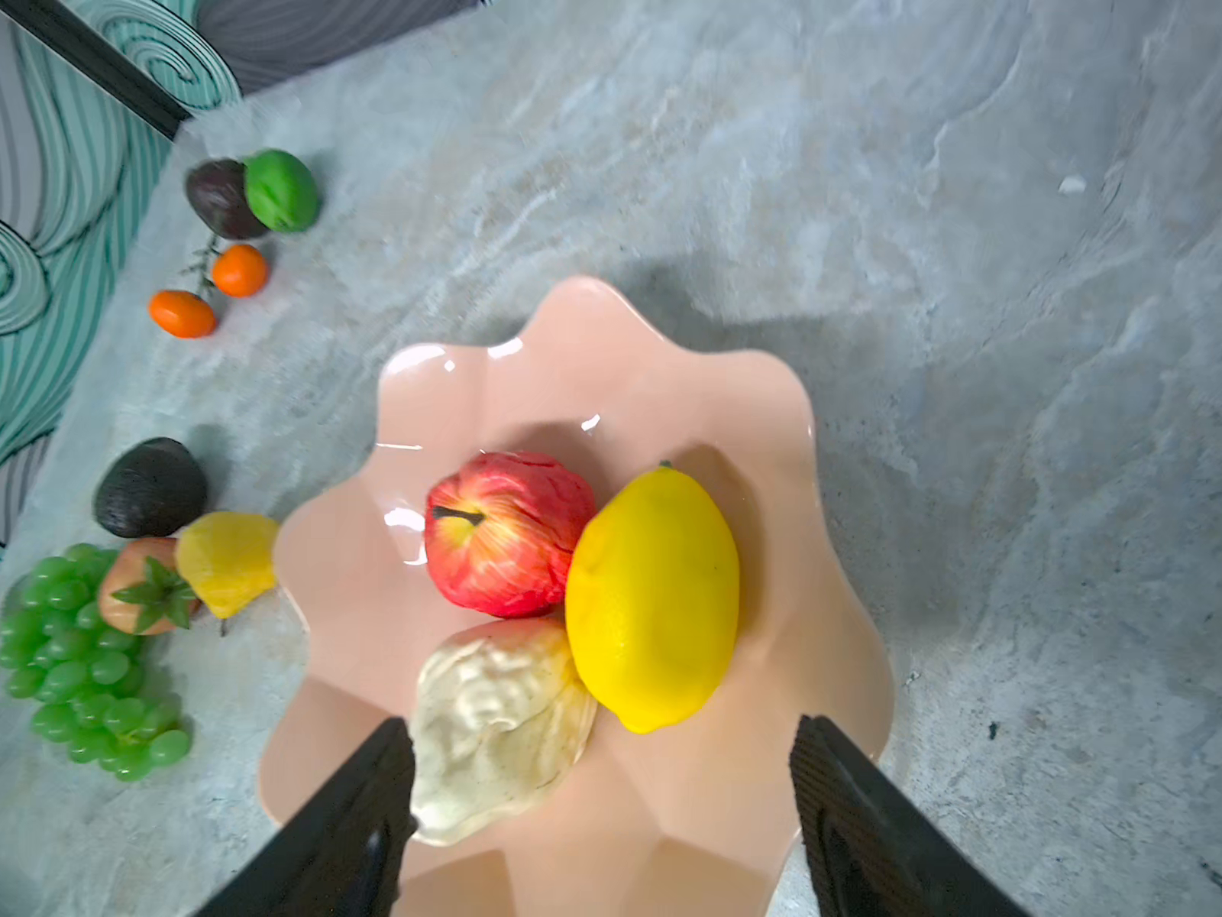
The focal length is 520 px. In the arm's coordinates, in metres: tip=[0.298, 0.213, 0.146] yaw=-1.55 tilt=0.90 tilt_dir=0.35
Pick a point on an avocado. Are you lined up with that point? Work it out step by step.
Avocado: pixel (149, 501)
Going straight down, the gripper lands at: (689, 710)
Gap right in the picture ≈ -0.357 m
Gap up in the picture ≈ 0.106 m
Picture right, in the arm's axes = (cos(yaw), sin(yaw)) = (cos(-1.55), sin(-1.55)) = (0.021, -1.000)
Picture up, in the arm's axes = (-sin(yaw), cos(yaw)) = (1.000, 0.021)
Move = gap right × picture right + gap up × picture up = -0.357 × (0.021, -1.000) + 0.106 × (1.000, 0.021) = (0.099, 0.359) m
Goal = tip + move = (0.298, 0.213) + (0.099, 0.359) = (0.397, 0.572) m
Distance to move = √(0.099² + 0.359²) = 0.372 m
Lined up (within 0.02 m)? 0.372 ≥ 0.02, so no
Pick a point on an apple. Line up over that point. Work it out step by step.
Apple: pixel (511, 510)
Going straight down, the gripper lands at: (689, 710)
Gap right in the picture ≈ -0.059 m
Gap up in the picture ≈ 0.062 m
Picture right, in the arm's axes = (cos(yaw), sin(yaw)) = (cos(-1.55), sin(-1.55)) = (0.021, -1.000)
Picture up, in the arm's axes = (-sin(yaw), cos(yaw)) = (1.000, 0.021)
Move = gap right × picture right + gap up × picture up = -0.059 × (0.021, -1.000) + 0.062 × (1.000, 0.021) = (0.061, 0.060) m
Goal = tip + move = (0.298, 0.213) + (0.061, 0.060) = (0.359, 0.273) m
Distance to move = √(0.061² + 0.060²) = 0.086 m
Lined up already (within 0.02 m)? 0.086 ≥ 0.02, so no
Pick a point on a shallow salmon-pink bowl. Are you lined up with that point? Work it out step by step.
Shallow salmon-pink bowl: pixel (664, 829)
Going straight down, the gripper lands at: (689, 710)
Gap right in the picture ≈ -0.019 m
Gap up in the picture ≈ -0.040 m
Picture right, in the arm's axes = (cos(yaw), sin(yaw)) = (cos(-1.55), sin(-1.55)) = (0.021, -1.000)
Picture up, in the arm's axes = (-sin(yaw), cos(yaw)) = (1.000, 0.021)
Move = gap right × picture right + gap up × picture up = -0.019 × (0.021, -1.000) + (-0.040) × (1.000, 0.021) = (-0.040, 0.018) m
Goal = tip + move = (0.298, 0.213) + (-0.040, 0.018) = (0.258, 0.231) m
Distance to move = √((-0.040)² + 0.018²) = 0.044 m
Lined up (within 0.02 m)? 0.044 ≥ 0.02, so no
